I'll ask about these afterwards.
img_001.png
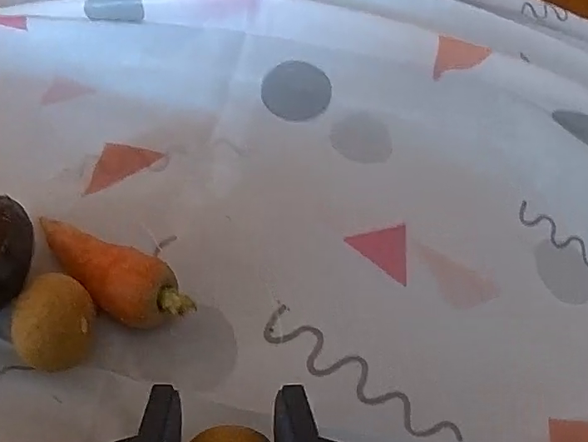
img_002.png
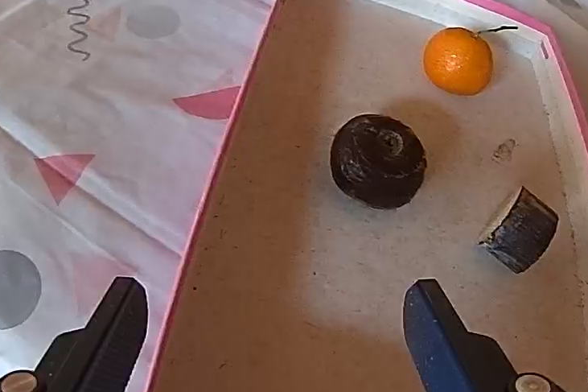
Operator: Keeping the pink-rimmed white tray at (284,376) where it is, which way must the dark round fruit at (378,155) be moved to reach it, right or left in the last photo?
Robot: left
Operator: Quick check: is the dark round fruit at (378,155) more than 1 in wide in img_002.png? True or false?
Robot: True
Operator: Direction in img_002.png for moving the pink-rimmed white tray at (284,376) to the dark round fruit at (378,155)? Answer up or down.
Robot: up
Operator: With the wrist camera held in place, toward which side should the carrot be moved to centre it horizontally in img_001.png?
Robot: right
